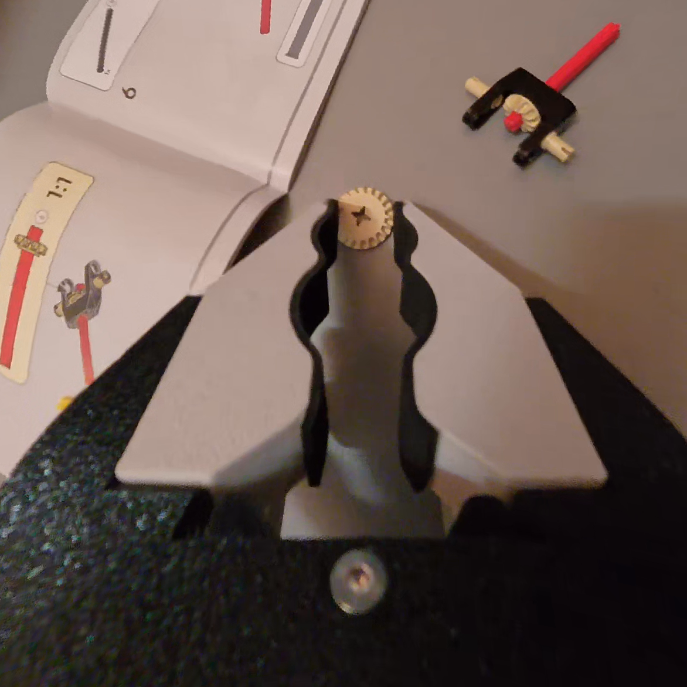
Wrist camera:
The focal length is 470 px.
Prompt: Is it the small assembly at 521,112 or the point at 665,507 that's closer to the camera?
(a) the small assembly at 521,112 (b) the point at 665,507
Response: (b) the point at 665,507

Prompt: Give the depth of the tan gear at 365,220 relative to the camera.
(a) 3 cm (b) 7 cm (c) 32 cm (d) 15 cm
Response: (d) 15 cm

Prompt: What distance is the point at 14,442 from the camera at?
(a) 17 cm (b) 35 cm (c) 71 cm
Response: (a) 17 cm

